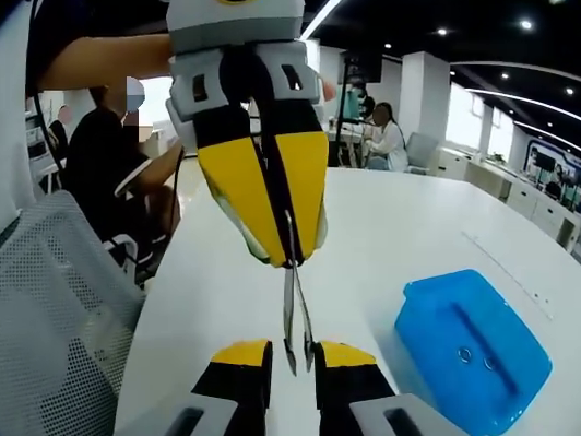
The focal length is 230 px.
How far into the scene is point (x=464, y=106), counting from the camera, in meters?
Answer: 3.767 m
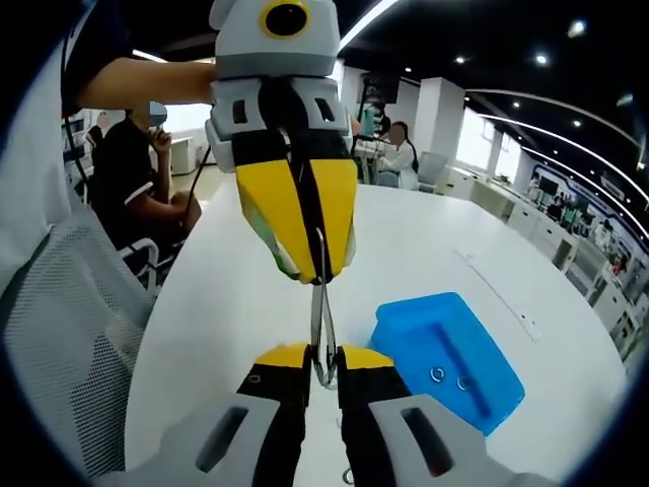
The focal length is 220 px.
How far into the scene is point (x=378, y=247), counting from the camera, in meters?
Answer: 0.406 m
